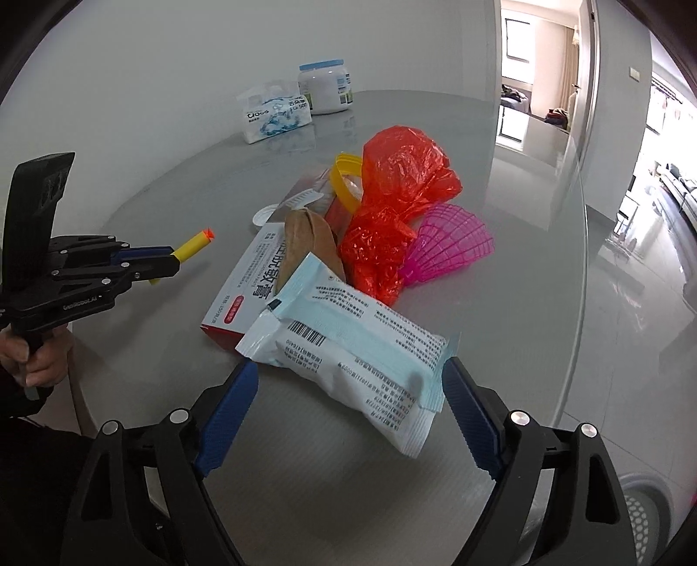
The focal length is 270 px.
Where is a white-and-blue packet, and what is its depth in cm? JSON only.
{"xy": [349, 344], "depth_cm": 12.8}
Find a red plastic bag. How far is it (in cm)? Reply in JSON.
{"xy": [405, 174], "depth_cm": 18.1}
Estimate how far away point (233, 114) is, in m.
0.575
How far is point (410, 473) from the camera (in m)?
0.120
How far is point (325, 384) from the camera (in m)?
0.129
